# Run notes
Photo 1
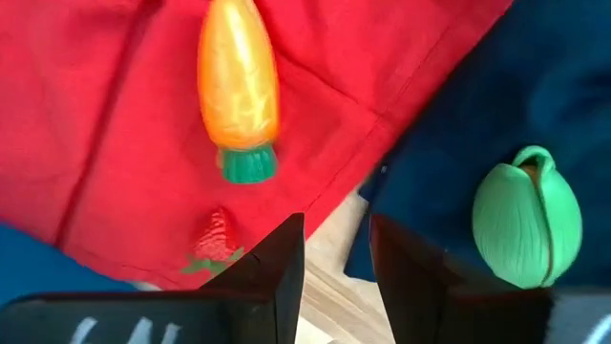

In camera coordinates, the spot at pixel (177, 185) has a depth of 20.7 centimeters.
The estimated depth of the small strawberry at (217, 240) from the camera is 20.5 centimeters.
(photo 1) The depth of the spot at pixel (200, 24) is 15.5 centimeters.
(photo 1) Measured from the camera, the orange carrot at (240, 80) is 14.1 centimeters away.
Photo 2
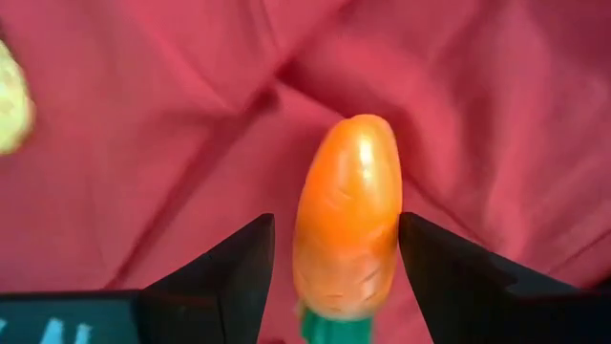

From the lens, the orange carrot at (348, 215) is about 9.7 centimeters away.
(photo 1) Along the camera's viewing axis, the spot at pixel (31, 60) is 17.1 centimeters out.
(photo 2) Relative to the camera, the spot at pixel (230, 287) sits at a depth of 6.3 centimeters.
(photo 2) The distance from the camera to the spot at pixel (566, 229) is 11.3 centimeters.
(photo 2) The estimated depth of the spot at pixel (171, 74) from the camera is 10.2 centimeters.
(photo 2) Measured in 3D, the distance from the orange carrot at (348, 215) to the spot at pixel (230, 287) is 4.5 centimeters.
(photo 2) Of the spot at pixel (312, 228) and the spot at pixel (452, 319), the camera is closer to the spot at pixel (452, 319).
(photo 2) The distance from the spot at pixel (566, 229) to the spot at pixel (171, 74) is 15.2 centimeters.
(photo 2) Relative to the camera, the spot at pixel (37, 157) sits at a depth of 14.6 centimeters.
